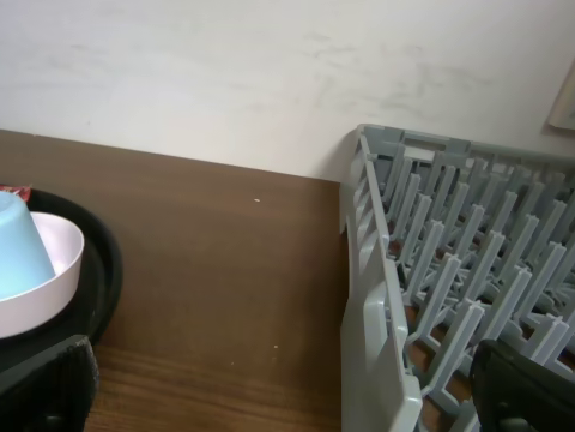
point 19,33 camera range (cm) = 54.9
point 561,139 observed depth (cm) = 56.4
depth to point 347,76 (cm) = 54.7
more remote of point 454,325 and point 126,150 = point 126,150
farther target (point 104,17, point 359,270) = point 104,17
Distance (point 104,17, point 454,325) (cm) = 57.5
